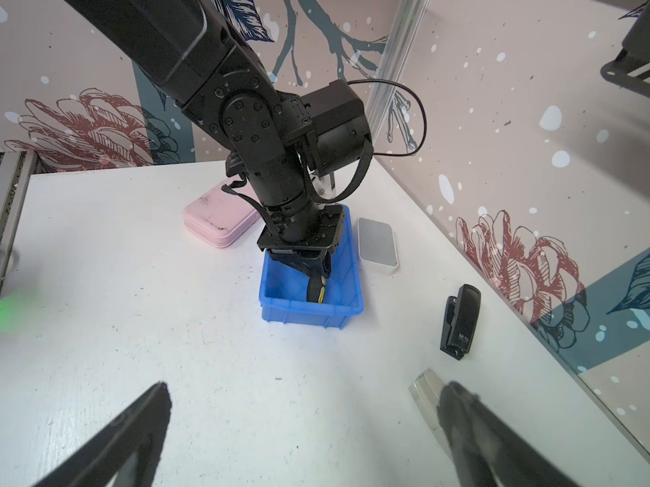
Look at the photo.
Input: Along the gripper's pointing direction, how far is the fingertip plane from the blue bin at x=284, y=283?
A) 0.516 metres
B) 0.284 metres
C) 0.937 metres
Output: B)
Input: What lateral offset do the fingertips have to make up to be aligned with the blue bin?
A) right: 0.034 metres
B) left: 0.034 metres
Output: B)
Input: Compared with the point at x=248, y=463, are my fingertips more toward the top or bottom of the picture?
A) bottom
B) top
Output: B)
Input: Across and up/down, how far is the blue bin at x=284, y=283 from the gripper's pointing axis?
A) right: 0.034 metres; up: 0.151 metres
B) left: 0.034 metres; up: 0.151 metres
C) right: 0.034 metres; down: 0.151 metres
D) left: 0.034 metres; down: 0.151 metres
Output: D)
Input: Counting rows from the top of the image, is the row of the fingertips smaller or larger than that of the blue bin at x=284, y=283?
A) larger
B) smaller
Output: A)
